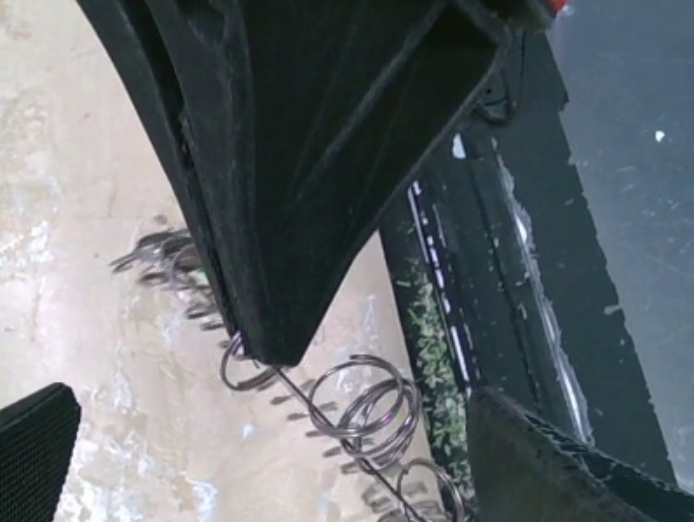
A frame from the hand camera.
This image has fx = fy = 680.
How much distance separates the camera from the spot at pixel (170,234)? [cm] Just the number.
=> 45.5
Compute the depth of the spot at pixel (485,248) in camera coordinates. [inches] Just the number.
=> 18.1
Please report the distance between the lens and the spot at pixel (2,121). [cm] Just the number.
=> 47.6
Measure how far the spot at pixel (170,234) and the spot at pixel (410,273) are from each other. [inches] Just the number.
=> 6.5
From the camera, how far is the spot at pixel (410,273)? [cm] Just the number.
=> 46.1
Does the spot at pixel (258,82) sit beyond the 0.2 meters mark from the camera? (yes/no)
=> No.
